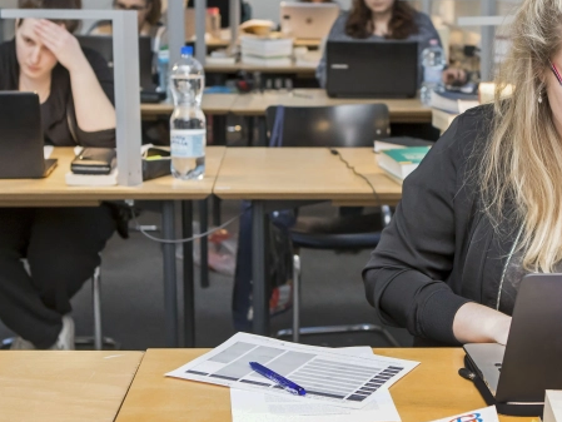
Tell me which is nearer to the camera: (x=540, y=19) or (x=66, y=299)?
(x=540, y=19)

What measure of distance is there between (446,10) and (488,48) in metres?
4.26

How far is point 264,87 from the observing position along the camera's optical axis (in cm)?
585

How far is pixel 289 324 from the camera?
382 cm

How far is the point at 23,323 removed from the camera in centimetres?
307

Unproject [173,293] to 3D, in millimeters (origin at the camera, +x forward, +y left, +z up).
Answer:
(3017, 295, -227)

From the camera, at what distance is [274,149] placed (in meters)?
3.54

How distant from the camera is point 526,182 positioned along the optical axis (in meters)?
1.72

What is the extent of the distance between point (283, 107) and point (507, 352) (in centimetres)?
254

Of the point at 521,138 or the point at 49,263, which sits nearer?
the point at 521,138

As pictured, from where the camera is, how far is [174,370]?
5.18ft

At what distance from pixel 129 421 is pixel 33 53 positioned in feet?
6.66

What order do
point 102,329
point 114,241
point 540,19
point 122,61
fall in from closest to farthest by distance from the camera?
point 540,19 < point 122,61 < point 102,329 < point 114,241

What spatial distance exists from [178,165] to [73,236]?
39 centimetres

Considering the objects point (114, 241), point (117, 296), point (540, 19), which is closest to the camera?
point (540, 19)

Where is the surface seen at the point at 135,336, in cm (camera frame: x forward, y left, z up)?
(373, 49, -42)

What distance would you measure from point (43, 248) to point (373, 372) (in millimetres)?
1757

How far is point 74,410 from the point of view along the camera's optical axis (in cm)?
145

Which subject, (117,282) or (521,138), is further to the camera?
(117,282)

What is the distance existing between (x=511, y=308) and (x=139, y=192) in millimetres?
1351

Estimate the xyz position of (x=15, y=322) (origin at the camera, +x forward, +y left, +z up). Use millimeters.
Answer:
(3073, 735, -309)

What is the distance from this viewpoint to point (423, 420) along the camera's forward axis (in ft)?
4.58

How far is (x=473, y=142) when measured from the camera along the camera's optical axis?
1.80m
